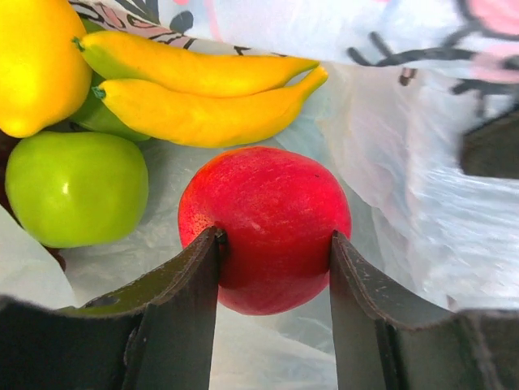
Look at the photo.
Work out how far the gripper fingertips are from the plastic bag at (x=478, y=244). In metres, please. -> 0.077 metres.
lateral offset of the red apple at (x=266, y=219) from the gripper fingers, in metres? -> 0.004 metres to the left.
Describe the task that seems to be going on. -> The gripper seems to be picking up or putting down a round red fruit among other fruit.
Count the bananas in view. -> There are two bananas.
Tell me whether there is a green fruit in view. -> Yes, there is.
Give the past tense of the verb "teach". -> Taught
